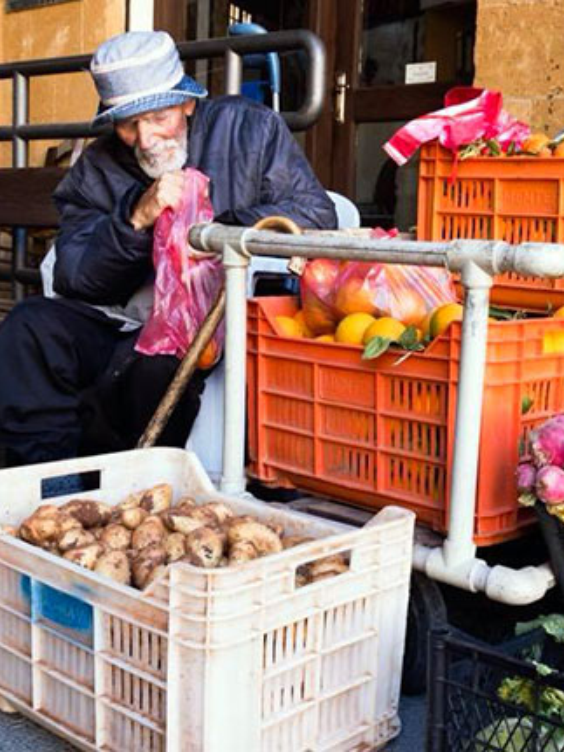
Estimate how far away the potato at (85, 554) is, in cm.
206.4
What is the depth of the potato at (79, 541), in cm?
213.3
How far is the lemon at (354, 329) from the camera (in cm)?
232.4
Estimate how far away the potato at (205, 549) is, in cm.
205.5
